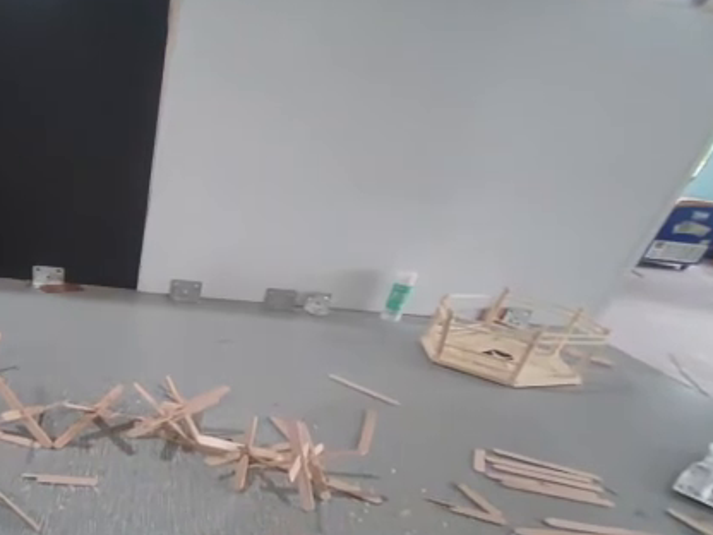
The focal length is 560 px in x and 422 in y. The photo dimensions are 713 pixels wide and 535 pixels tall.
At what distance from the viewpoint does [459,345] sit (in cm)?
84.4

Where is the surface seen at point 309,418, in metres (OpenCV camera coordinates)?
(-0.044, 0.205, 0.563)

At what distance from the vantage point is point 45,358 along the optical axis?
551 millimetres

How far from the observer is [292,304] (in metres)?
0.911

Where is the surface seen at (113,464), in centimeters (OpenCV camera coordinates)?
(-19.1, 21.1, 39.8)

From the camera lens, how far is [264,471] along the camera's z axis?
44.3cm

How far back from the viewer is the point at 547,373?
811 millimetres

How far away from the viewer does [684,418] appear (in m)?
0.758

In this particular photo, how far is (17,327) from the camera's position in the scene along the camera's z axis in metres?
0.619

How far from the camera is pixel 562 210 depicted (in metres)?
0.970

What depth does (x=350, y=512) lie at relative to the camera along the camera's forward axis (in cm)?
41.7

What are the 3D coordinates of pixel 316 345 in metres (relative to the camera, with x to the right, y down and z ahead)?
(-0.054, 0.143, 0.778)

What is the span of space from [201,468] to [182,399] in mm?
85
